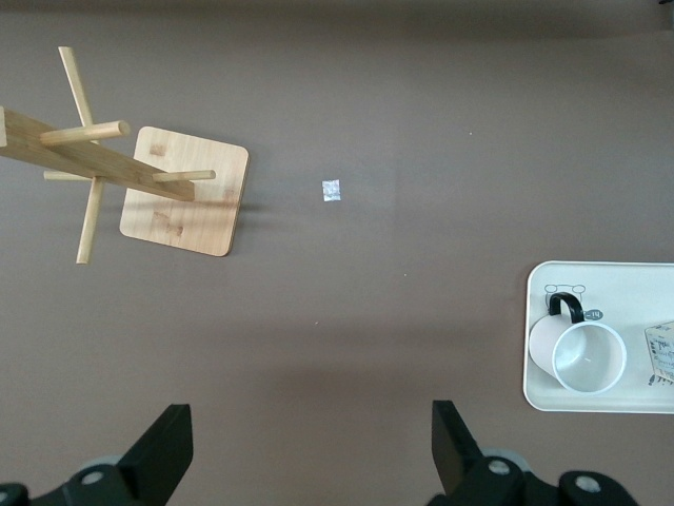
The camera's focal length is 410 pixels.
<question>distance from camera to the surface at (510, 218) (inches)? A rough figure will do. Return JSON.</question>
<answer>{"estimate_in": 23}</answer>
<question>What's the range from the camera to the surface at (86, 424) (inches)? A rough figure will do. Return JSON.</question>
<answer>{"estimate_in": 24}</answer>
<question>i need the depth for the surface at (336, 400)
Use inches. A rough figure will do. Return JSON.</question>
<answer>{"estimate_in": 23}</answer>
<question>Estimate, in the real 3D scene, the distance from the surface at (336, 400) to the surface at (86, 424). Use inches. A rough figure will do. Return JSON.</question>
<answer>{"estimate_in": 15}</answer>
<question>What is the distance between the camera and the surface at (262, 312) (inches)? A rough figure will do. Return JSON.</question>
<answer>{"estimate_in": 23}</answer>
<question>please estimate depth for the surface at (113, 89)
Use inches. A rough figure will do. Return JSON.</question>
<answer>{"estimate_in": 23}</answer>
